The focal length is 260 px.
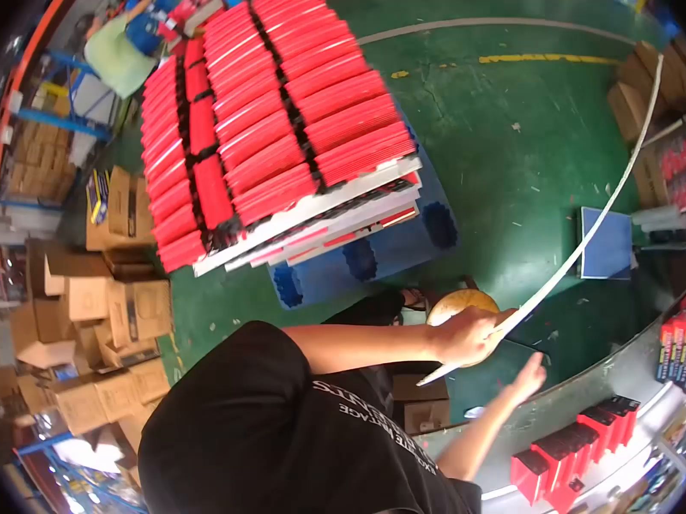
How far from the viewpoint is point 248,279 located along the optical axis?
167.6 centimetres

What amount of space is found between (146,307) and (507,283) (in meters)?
2.555

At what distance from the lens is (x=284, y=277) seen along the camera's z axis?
1417 millimetres

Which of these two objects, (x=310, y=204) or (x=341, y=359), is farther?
(x=310, y=204)

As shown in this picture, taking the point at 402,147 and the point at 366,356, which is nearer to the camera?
the point at 366,356

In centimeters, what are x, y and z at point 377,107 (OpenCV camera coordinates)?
(6.0, -26.5, 41.2)

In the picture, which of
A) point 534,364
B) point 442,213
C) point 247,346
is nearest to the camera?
point 247,346

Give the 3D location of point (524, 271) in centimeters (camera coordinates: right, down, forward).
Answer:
(111.4, 8.7, 134.2)

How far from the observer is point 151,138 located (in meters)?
0.588

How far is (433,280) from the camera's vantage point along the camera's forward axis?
4.242 ft

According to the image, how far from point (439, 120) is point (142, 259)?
2431 millimetres

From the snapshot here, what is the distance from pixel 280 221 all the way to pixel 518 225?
133.8 centimetres

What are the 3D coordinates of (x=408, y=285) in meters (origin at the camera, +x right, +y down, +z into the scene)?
(0.331, 0.144, 1.299)

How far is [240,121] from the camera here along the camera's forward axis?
497 millimetres

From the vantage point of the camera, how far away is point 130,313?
1.448 meters

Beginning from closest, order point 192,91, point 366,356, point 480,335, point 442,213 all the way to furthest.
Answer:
point 480,335 → point 366,356 → point 192,91 → point 442,213

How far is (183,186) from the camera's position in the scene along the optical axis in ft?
1.793

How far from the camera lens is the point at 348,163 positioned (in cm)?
44.2

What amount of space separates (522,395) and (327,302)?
1.035 meters

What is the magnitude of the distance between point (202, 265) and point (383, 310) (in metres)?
0.884

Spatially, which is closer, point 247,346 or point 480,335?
point 247,346

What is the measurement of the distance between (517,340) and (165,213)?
1.808 metres

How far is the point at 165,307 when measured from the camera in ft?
6.061
